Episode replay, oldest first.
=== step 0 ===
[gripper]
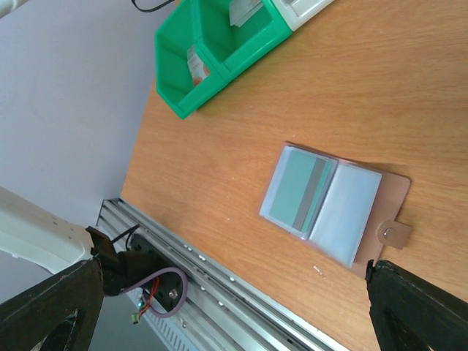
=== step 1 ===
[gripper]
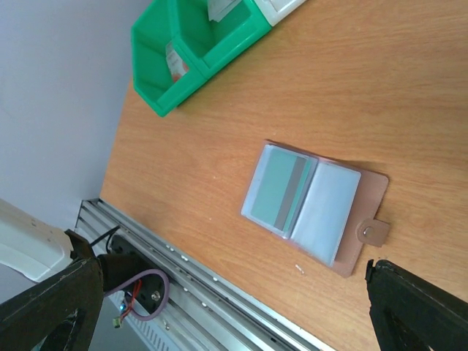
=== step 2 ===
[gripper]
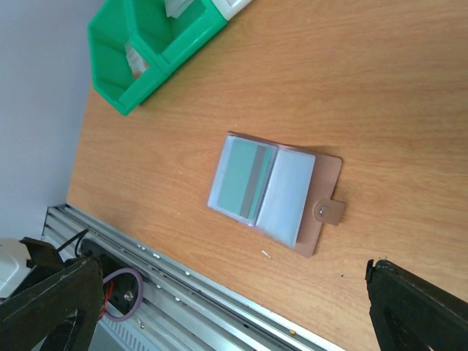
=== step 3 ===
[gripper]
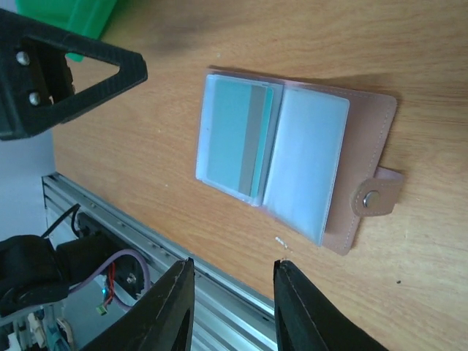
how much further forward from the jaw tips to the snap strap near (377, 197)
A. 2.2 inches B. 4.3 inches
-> A
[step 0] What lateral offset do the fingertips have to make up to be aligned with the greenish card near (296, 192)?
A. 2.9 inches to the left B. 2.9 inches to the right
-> B
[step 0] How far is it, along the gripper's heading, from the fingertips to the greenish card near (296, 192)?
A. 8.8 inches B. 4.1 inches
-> A
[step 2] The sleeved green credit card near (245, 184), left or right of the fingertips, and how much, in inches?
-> 0.5 inches to the right
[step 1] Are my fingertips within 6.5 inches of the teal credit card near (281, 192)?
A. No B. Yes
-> A
